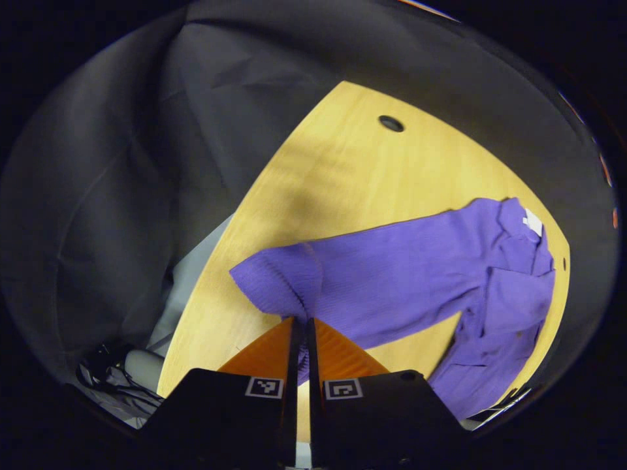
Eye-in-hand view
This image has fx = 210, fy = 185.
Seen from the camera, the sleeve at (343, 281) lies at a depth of 22 cm.
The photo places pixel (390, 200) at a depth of 27 cm.
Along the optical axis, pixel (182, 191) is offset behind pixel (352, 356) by 56 cm.
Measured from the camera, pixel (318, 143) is 29 cm away.
